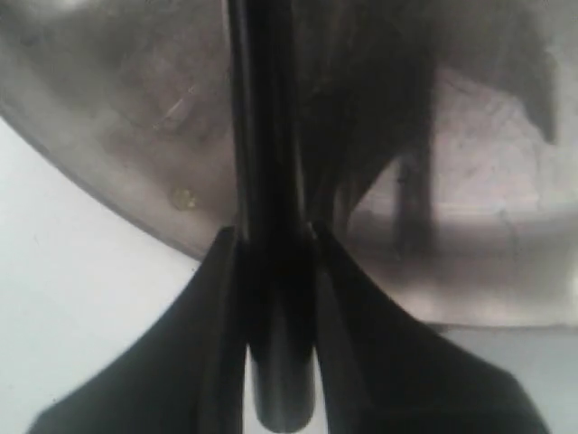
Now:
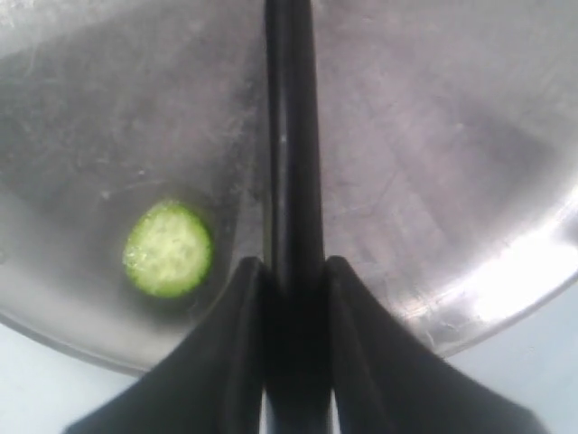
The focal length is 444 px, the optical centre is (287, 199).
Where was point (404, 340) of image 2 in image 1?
on the gripper
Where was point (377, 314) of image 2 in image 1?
on the gripper
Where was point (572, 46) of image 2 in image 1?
out of view
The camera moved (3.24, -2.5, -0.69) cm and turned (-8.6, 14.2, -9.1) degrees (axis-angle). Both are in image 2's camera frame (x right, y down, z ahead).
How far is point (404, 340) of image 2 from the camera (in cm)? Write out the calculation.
Same point in image 1: it moves with the camera, so can't triangulate
Depth by eye ~ 7.8 cm
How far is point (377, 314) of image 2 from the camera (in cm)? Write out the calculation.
Same point in image 1: it moves with the camera, so can't triangulate
Depth by eye ~ 8.8 cm
